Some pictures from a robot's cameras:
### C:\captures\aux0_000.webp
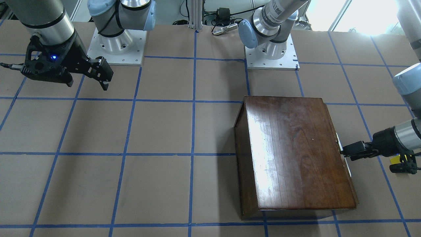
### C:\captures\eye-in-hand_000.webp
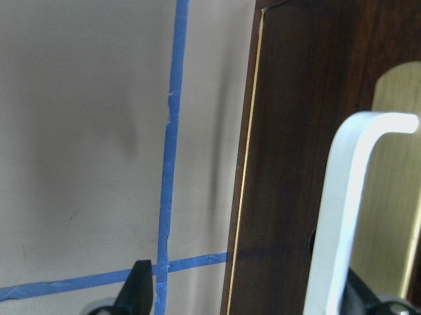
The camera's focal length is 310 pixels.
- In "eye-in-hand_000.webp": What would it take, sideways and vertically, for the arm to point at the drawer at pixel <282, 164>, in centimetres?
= right: 3.9, then up: 4.5
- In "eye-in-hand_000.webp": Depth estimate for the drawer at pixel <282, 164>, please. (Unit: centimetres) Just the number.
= 22.3
